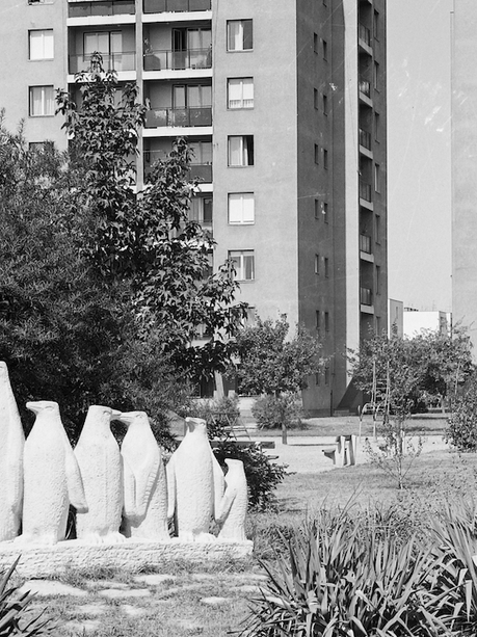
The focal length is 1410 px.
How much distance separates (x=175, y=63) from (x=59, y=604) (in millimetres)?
53523

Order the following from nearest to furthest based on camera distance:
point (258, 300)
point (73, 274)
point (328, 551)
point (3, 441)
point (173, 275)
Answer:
point (328, 551) < point (3, 441) < point (73, 274) < point (173, 275) < point (258, 300)

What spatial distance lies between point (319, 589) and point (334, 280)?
190 feet

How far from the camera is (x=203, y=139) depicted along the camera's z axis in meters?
63.3

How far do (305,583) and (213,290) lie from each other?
10621 millimetres

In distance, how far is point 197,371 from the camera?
2049 cm

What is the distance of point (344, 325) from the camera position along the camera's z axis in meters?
68.5

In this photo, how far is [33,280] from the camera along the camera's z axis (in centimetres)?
1549

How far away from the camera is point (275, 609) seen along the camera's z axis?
9996 mm

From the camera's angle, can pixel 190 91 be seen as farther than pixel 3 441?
Yes

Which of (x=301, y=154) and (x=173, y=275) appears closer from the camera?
(x=173, y=275)

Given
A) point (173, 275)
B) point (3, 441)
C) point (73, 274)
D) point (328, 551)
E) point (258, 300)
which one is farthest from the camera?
point (258, 300)

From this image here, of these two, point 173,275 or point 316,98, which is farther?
point 316,98

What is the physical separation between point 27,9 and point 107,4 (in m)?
3.90

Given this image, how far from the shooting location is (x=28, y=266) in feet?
50.2

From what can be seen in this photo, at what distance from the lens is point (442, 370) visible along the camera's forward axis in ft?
212

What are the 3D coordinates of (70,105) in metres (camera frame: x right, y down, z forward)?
(-2.45, -3.11, 20.57)

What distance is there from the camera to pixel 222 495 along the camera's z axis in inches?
600

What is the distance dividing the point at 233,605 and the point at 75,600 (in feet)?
4.35

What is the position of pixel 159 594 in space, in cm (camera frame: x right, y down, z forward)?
(-68, 238, 1241)

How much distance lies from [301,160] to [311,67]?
4.81 m

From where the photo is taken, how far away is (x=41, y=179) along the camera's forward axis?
721 inches

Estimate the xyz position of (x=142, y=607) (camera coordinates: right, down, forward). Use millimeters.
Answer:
(-778, 2361, 11790)
